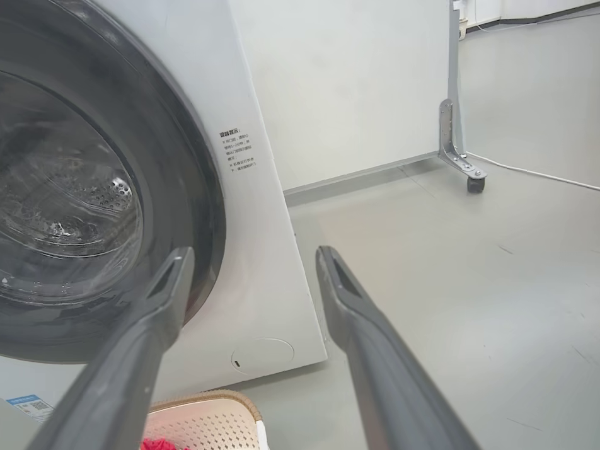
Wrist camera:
the spot at 493,387 depth estimate - 51 centimeters
the spot at 300,39 camera range - 83 centimeters
direct distance the spot at 61,234–the spot at 331,31 - 78 centimeters
the spot at 331,31 distance to camera - 84 centimeters
depth reading for the spot at 59,117 - 31 centimeters
distant one of the spot at 473,336, the spot at 61,234 - the spot at 473,336
depth reading for the spot at 549,215 - 82 centimeters
